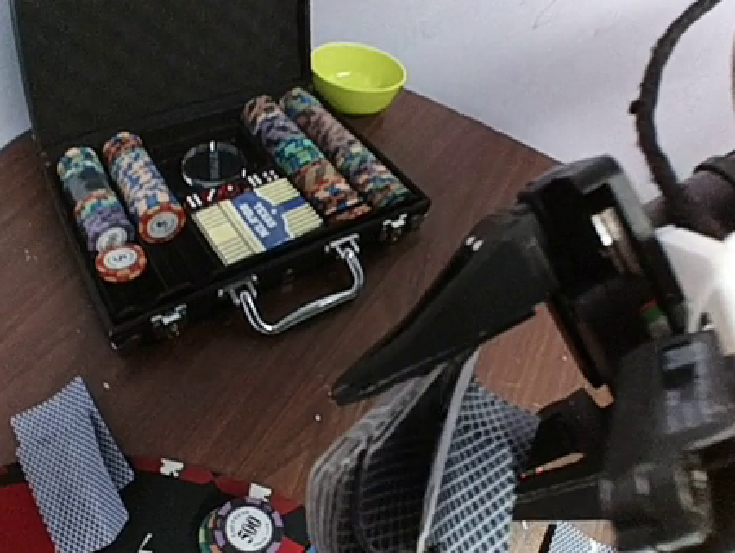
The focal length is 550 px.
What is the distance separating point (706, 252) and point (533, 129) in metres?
0.638

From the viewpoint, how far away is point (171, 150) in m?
0.489

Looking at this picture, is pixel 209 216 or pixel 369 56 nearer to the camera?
pixel 209 216

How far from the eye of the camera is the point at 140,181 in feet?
1.373

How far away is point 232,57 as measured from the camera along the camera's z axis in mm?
515

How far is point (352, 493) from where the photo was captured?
112 mm

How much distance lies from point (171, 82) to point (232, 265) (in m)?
0.218

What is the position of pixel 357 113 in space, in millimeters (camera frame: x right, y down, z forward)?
(-12, -182, 598)

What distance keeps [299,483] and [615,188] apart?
0.929 feet

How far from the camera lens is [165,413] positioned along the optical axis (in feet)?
1.139

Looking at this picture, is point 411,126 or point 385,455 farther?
point 411,126

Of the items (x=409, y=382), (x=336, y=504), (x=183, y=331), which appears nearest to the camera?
(x=336, y=504)

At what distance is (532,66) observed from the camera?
640 mm

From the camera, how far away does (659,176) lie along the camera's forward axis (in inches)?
5.51

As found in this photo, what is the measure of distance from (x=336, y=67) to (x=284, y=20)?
10.9 centimetres

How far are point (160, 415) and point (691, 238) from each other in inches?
13.13

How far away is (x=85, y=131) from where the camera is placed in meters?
0.447

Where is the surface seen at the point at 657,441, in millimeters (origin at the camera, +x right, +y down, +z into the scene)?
(41, 23, 68)

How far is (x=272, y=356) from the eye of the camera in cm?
39.4

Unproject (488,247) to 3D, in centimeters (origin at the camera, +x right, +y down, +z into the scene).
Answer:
(3.0, -0.7, 13.3)

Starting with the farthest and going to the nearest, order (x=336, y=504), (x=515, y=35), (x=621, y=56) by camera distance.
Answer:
1. (x=515, y=35)
2. (x=621, y=56)
3. (x=336, y=504)

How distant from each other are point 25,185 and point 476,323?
48.6cm

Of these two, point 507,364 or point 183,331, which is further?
point 507,364
